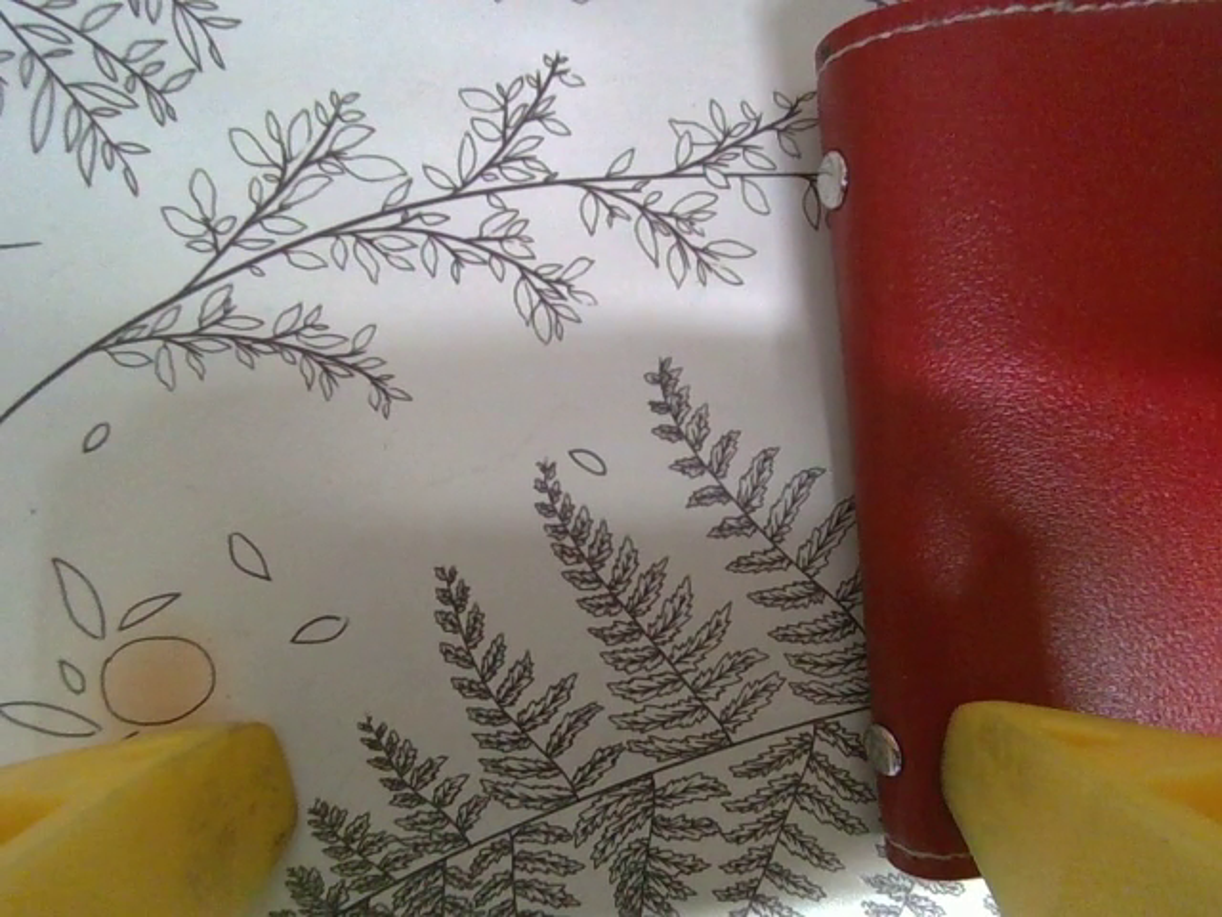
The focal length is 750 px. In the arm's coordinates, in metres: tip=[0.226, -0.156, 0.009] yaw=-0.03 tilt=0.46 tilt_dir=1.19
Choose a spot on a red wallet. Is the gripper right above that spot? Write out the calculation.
Red wallet: at (1028, 218)
Spot straight below the gripper: (627, 721)
Error right in the picture: about 0.043 m
Error up in the picture: about 0.060 m
Picture right, in the arm's axes = (cos(yaw), sin(yaw)) = (cos(-0.03), sin(-0.03)) = (1.000, -0.030)
Picture up, in the arm's axes = (-sin(yaw), cos(yaw)) = (0.030, 1.000)
Move = error right * picture right + error up * picture up = 0.043 * (1.000, -0.030) + 0.060 * (0.030, 1.000) = (0.045, 0.059) m
Target = tip + move = (0.226, -0.156) + (0.045, 0.059) = (0.271, -0.097) m
Length of the move = sqrt(0.045^2 + 0.059^2) = 0.074 m
Lined up (within 0.02 m)? 0.074 >= 0.02, so no
